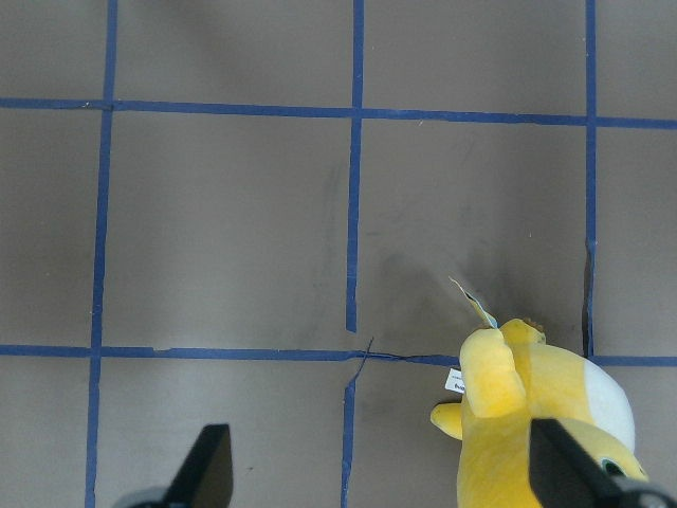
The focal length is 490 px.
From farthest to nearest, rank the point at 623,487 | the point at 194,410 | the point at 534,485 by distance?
the point at 194,410 → the point at 534,485 → the point at 623,487

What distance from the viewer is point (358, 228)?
48.0 cm

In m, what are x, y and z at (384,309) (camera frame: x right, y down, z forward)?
(0.043, 0.052, 0.477)

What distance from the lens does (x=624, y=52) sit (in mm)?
496

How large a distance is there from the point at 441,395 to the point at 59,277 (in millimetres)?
384

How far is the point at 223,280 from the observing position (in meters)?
0.475

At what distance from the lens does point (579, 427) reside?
0.316m

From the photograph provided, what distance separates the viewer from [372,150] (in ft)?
1.587

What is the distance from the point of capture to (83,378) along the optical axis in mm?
467

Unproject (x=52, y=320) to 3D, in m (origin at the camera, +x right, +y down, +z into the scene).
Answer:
(-0.275, 0.062, 0.468)

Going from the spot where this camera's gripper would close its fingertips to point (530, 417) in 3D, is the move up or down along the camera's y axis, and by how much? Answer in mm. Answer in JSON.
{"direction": "down", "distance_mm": 52}

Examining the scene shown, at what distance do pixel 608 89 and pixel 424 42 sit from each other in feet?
0.629

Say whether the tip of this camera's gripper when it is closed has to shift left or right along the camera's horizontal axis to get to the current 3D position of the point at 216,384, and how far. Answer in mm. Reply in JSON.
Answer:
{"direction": "left", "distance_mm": 131}

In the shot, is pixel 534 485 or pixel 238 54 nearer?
pixel 534 485

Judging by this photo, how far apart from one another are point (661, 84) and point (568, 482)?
51.6cm

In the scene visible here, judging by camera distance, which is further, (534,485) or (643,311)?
(643,311)

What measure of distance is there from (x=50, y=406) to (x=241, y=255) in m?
0.231

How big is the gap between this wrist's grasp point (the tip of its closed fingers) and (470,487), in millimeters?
188

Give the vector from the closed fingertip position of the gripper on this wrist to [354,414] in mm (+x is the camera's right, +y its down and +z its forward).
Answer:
(2, 95, 312)

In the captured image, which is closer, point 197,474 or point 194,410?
point 197,474

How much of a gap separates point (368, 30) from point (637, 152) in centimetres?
29.6

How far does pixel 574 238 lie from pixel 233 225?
0.336 metres

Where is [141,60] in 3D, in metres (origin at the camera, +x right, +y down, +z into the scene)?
(-0.195, -0.191, 0.481)

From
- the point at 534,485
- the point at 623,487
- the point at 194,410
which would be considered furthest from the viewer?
the point at 194,410

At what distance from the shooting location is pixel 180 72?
481 millimetres

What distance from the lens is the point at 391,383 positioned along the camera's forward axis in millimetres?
474

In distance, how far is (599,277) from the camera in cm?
48.4
